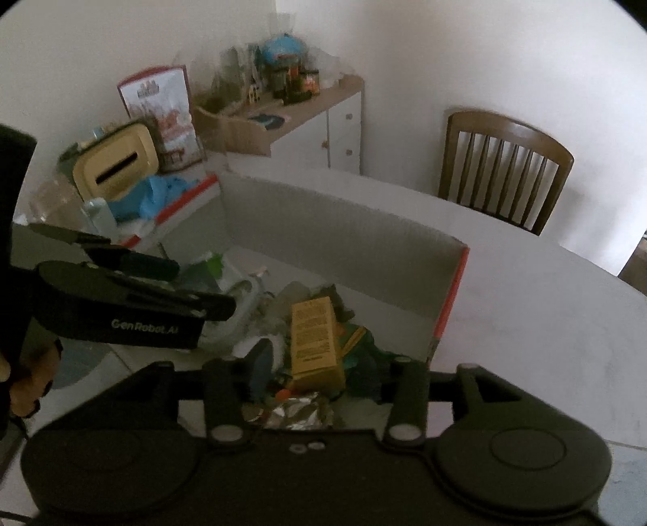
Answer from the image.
Q1. how far apart the spot at pixel [185, 305] and the spot at pixel [385, 102]
Measure in inches. No need to be exact.
A1. Roughly 42in

Q2. Can you tell how far the spot at pixel [172, 149] is from the camera? Measure in inches. No need to be exact.
A2. Roughly 21in

Q3. depth from camera for the spot at pixel [471, 302]
Measure in inches. No need to be exact.
A3. Roughly 12in

Q4. hey which is further back, the spot at pixel [185, 305] or the spot at pixel [198, 128]
A4. The spot at pixel [198, 128]

Q5. What is the depth value of the spot at pixel [232, 323]? Measure in inches. No need to be exact.
A5. Roughly 10in

